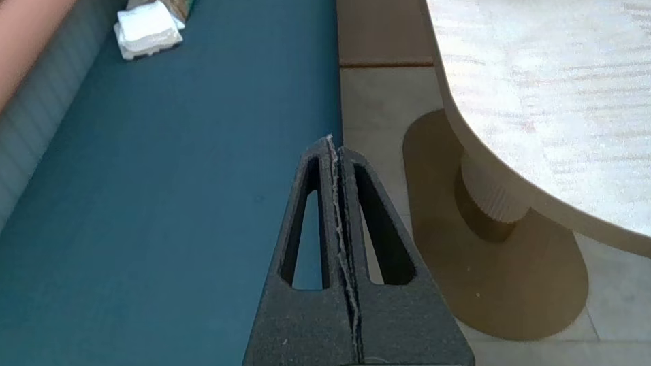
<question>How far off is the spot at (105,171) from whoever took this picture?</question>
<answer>71.6 cm</answer>
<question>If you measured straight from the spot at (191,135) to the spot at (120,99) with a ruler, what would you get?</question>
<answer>19.2 cm</answer>
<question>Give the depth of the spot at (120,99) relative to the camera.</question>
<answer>82.9 cm</answer>
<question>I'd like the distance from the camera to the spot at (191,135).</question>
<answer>76.7 cm</answer>
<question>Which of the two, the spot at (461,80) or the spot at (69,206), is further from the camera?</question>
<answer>the spot at (69,206)</answer>
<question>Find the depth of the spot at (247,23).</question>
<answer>99.1 cm</answer>
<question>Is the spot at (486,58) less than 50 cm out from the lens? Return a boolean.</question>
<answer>true</answer>
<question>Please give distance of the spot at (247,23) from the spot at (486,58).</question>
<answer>72.1 cm</answer>
